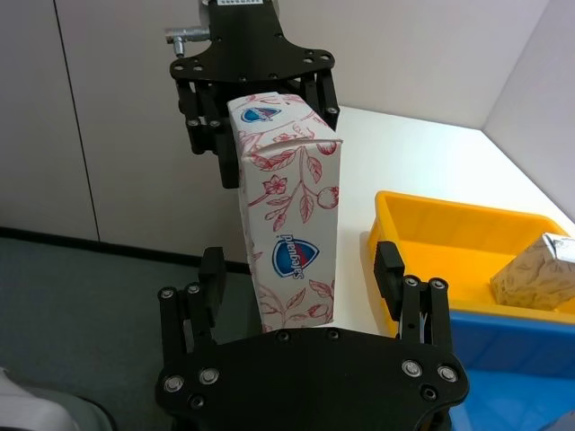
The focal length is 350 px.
Which is the more distant of the spot at (238, 400) and the spot at (26, 250)? -> spot at (26, 250)
Would you say the spot at (185, 244) lies more than 500 mm from where the camera is? (yes/no) -> Yes.
quick q: the spot at (559, 174) under 1000 mm from the cam? (yes/no) -> Yes.
Could you check if the spot at (517, 372) is closer to the camera than 240 mm? (yes/no) -> No.
